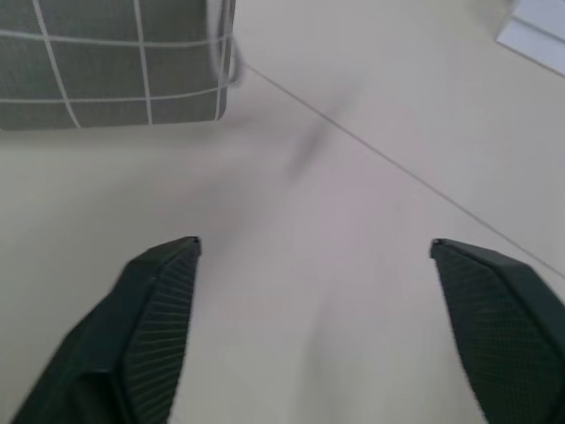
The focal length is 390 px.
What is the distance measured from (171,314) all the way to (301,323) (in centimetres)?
11.9

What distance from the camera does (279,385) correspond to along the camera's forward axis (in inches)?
6.65

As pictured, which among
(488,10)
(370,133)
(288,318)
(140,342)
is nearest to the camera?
(140,342)

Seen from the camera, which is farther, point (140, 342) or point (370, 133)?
point (370, 133)

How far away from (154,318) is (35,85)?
16.6cm

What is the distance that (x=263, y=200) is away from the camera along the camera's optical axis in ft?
0.734

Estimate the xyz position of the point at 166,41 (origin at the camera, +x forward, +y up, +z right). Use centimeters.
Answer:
(17.8, 7.8, -5.3)

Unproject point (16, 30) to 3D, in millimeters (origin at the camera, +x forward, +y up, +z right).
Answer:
(160, 75, -110)

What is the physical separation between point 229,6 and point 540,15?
32.7 centimetres

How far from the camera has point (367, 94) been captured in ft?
0.990

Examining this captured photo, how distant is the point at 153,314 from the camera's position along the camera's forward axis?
0.219 feet

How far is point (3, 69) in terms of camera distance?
0.560 feet

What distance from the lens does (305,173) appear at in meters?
0.243

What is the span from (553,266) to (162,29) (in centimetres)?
26.1

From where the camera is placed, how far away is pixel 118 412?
58 millimetres

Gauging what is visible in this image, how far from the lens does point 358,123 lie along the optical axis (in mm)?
281

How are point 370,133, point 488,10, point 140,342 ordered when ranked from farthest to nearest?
point 488,10
point 370,133
point 140,342

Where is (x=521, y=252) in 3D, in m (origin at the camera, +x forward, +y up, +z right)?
(0.247, -0.026, 0.150)

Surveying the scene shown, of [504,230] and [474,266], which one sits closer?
[474,266]

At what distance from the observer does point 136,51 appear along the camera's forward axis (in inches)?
7.02

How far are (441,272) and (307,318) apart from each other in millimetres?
101

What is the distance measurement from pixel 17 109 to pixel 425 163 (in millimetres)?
245
